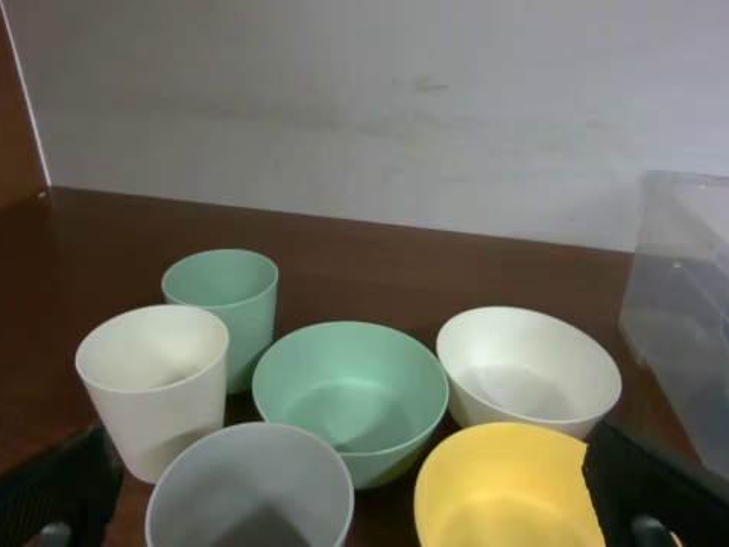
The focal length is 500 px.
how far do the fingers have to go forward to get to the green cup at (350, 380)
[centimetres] 22.4cm
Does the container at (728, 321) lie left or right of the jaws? Right
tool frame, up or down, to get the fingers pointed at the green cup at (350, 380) Down
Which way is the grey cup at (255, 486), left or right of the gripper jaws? Left
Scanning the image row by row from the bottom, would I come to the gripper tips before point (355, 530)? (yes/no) No
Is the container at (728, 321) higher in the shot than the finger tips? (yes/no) Yes
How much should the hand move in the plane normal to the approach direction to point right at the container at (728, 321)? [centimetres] Right 21.7cm, then down 7.7cm
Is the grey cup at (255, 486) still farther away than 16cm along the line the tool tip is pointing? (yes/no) No
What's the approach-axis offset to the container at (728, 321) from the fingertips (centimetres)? 17.4cm
